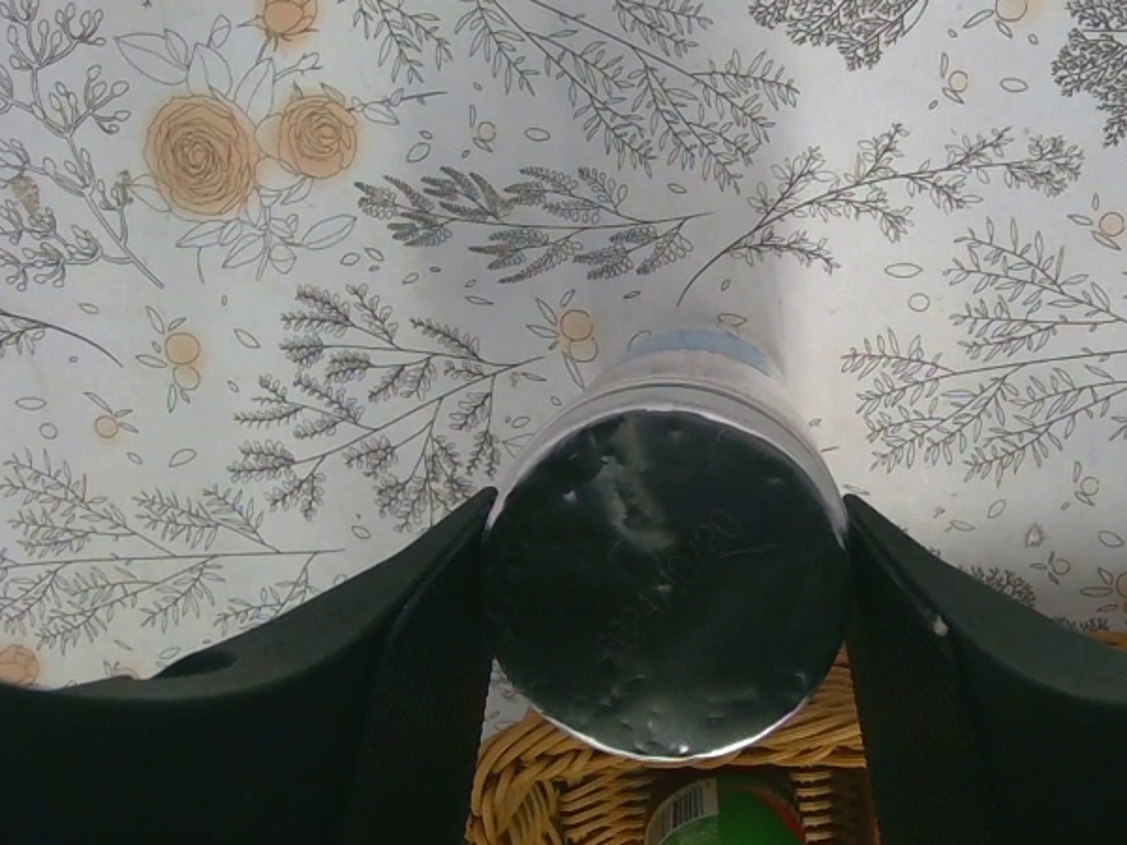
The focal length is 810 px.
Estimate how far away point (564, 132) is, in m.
0.255
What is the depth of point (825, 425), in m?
0.264
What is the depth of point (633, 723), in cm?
12.3
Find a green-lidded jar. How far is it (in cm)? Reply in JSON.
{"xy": [729, 808], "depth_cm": 24.6}
